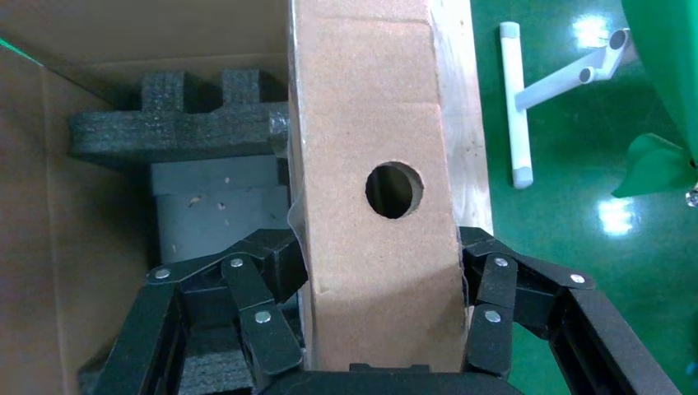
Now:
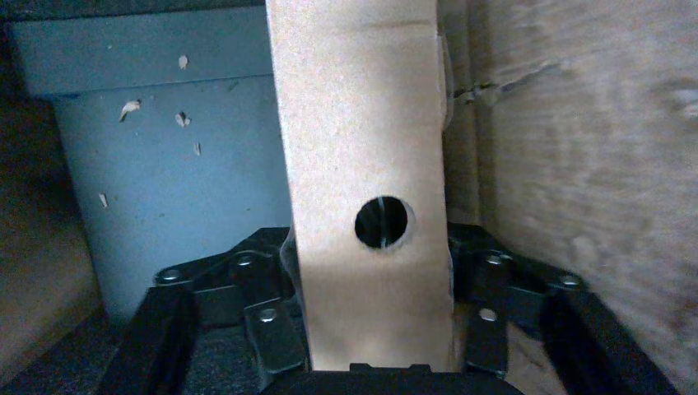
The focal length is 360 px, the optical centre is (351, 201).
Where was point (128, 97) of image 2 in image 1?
[194, 195]
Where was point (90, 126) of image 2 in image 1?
[173, 208]
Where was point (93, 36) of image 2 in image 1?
[186, 168]
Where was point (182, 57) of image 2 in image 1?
[227, 178]
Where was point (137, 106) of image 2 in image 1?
[198, 199]
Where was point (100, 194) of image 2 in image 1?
[173, 244]
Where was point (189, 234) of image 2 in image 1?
hidden
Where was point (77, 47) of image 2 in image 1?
[178, 173]
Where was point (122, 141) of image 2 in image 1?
[188, 216]
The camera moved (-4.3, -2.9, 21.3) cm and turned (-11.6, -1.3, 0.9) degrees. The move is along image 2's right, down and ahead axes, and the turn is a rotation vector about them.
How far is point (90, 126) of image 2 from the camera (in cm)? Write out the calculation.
Same point in image 1: (173, 208)
Lens distortion: small
Corrected for the turn = (173, 208) rotated by (11.6, 1.3, -0.9) degrees = (180, 137)
Parallax in x = 180 - 90 = 90 px
Pixels from centre = 180 - 351 = -171 px
Depth = (focal length · move right - pixels from centre · move ahead) / parallax = (360 · (-4.3) - (-171) · 21.3) / 90 = (-1548 - (-3642.3)) / 90 = 2094.3 / 90 = 23.3 cm
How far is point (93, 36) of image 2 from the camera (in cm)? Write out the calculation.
Same point in image 1: (186, 168)
Lens distortion: small
Corrected for the turn = (186, 168) rotated by (11.6, 1.3, -0.9) degrees = (188, 95)
Parallax in x = 188 - 93 = 95 px
Pixels from centre = 188 - 351 = -163 px
Depth = (focal length · move right - pixels from centre · move ahead) / parallax = (360 · (-4.3) - (-163) · 21.3) / 95 = (-1548 - (-3471.9)) / 95 = 1923.9 / 95 = 20.3 cm
